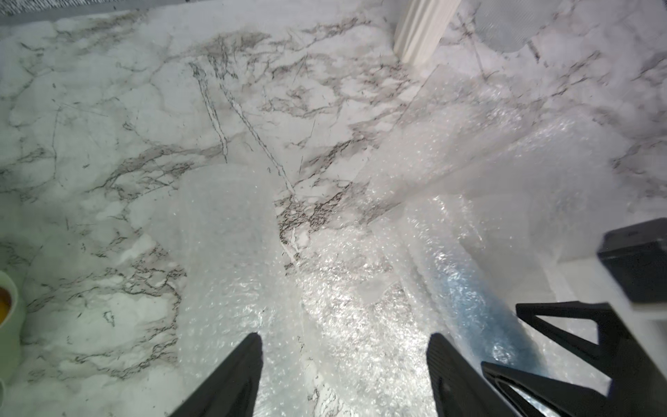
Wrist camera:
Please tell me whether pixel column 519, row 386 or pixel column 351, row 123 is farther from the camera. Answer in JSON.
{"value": "pixel column 351, row 123"}
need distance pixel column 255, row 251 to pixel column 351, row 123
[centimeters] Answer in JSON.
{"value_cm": 19.0}
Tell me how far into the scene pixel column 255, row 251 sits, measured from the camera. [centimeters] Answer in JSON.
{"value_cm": 19.2}
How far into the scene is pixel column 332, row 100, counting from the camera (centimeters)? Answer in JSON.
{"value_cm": 29.9}
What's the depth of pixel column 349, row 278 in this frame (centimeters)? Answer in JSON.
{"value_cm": 26.4}
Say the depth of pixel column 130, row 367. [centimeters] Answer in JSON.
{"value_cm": 22.8}
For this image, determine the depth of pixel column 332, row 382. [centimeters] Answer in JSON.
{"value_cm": 24.4}
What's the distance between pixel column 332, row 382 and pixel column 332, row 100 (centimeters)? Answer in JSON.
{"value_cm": 30.6}
